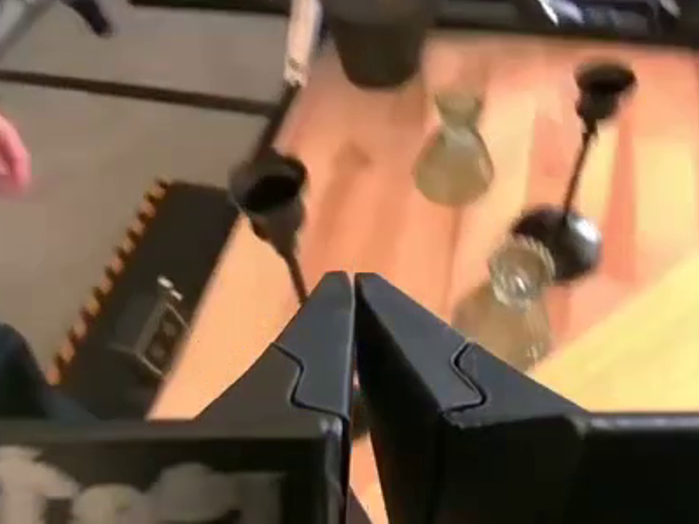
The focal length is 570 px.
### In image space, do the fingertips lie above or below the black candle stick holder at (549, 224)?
Below

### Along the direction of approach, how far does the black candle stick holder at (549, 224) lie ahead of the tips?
About 0.313 m

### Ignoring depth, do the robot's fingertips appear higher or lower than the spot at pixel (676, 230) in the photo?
Lower

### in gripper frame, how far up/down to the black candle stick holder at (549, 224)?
0.108 m down

